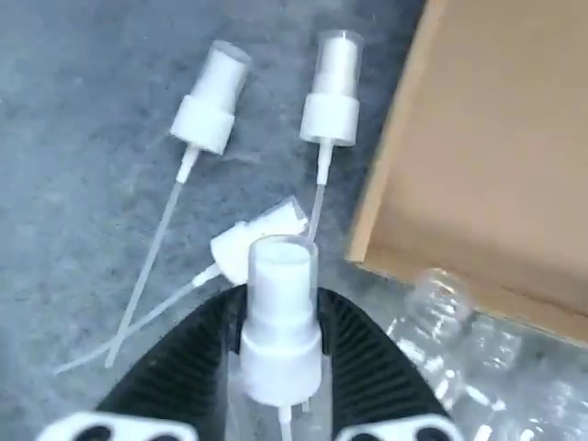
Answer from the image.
In camera coordinates, the spot at 530,45 has a depth of 16.4 cm.
In camera coordinates, the spot at 218,340 has a depth of 10.1 cm.
In camera coordinates, the spot at 43,221 has a depth of 19.3 cm.
In camera coordinates, the spot at 434,90 has a depth of 16.9 cm.
